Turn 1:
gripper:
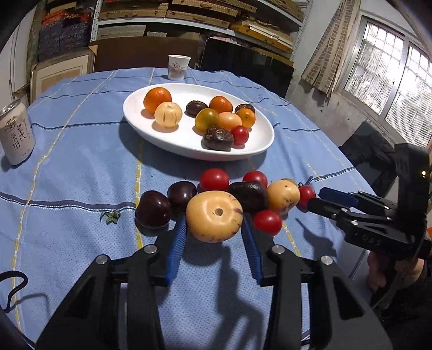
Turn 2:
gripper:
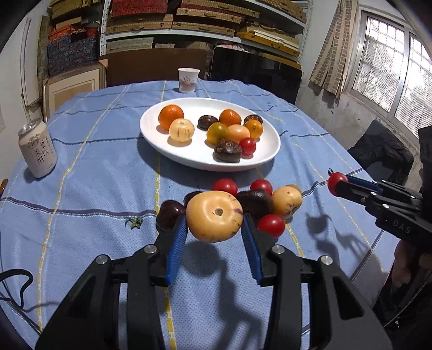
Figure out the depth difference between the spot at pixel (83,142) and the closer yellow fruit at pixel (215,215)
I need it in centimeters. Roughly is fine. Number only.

14

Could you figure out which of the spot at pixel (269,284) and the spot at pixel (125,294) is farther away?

spot at pixel (125,294)

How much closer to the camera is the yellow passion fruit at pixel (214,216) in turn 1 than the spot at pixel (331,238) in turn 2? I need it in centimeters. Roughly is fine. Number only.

7

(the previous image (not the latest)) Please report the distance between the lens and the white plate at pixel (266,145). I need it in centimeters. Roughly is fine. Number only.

22

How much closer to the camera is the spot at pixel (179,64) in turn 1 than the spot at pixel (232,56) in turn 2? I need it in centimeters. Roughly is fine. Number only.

68

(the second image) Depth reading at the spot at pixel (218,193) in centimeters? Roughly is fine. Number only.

12

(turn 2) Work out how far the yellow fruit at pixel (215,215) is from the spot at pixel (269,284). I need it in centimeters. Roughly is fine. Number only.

6

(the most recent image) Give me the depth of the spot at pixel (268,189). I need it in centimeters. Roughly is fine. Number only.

20

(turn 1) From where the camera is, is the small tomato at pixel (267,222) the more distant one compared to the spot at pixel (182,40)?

no

